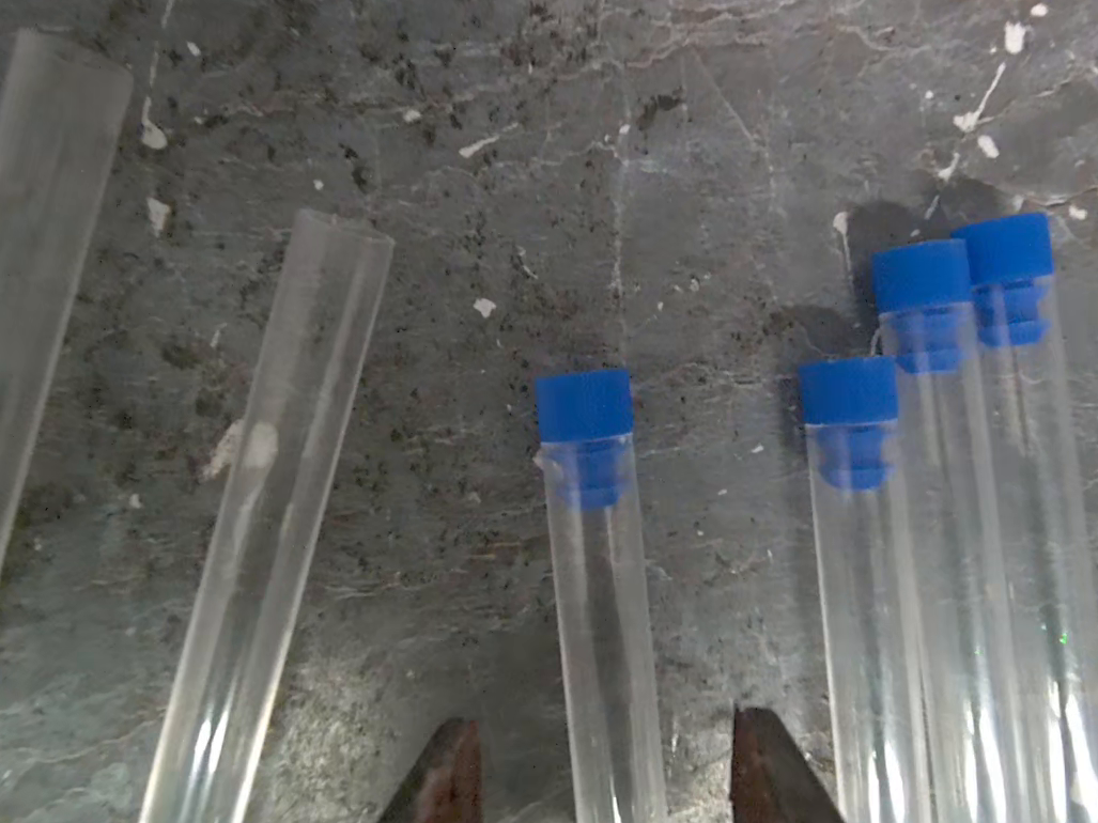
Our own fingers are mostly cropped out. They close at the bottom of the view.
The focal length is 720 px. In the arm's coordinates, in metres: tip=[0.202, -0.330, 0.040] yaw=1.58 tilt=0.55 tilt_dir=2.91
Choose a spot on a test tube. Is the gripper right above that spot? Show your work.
Test tube: pixel (582, 402)
Spot straight below the gripper: (583, 680)
Error right in the image: about -0.002 m
Error up in the image: about 0.045 m
Image right, in the arm's axes = (cos(yaw), sin(yaw)) = (cos(1.58), sin(1.58)) = (-0.009, 1.000)
Image up, in the arm's axes = (-sin(yaw), cos(yaw)) = (-1.000, -0.009)
Move = error right * image right + error up * image up = -0.002 * (-0.009, 1.000) + 0.045 * (-1.000, -0.009) = (-0.045, -0.002) m
New position = tip + move = (0.202, -0.330) + (-0.045, -0.002) = (0.157, -0.332) m
Length of the move = sqrt((-0.045)^2 + (-0.002)^2) = 0.045 m
Lined up (within 0.02 m)? 0.045 >= 0.02, so no
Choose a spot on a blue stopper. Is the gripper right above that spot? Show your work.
Blue stopper: pixel (917, 273)
Spot straight below the gripper: (583, 680)
Error right in the image: about 0.055 m
Error up in the image: about 0.066 m
Image right, in the arm's axes = (cos(yaw), sin(yaw)) = (cos(1.58), sin(1.58)) = (-0.009, 1.000)
Image up, in the arm's axes = (-sin(yaw), cos(yaw)) = (-1.000, -0.009)
Move = error right * image right + error up * image up = 0.055 * (-0.009, 1.000) + 0.066 * (-1.000, -0.009) = (-0.066, 0.054) m
New position = tip + move = (0.202, -0.330) + (-0.066, 0.054) = (0.136, -0.276) m
Length of the move = sqrt((-0.066)^2 + 0.054^2) = 0.085 m
Lined up (within 0.02 m)? 0.085 >= 0.02, so no
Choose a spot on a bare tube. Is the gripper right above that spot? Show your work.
Bare tube: pixel (333, 277)
Spot straight below the gripper: (583, 680)
Error right in the image: about -0.042 m
Error up in the image: about 0.065 m
Image right, in the arm's axes = (cos(yaw), sin(yaw)) = (cos(1.58), sin(1.58)) = (-0.009, 1.000)
Image up, in the arm's axes = (-sin(yaw), cos(yaw)) = (-1.000, -0.009)
Move = error right * image right + error up * image up = -0.042 * (-0.009, 1.000) + 0.065 * (-1.000, -0.009) = (-0.065, -0.043) m
New position = tip + move = (0.202, -0.330) + (-0.065, -0.043) = (0.137, -0.373) m
Length of the move = sqrt((-0.065)^2 + (-0.043)^2) = 0.078 m
Lined up (within 0.02 m)? 0.078 >= 0.02, so no
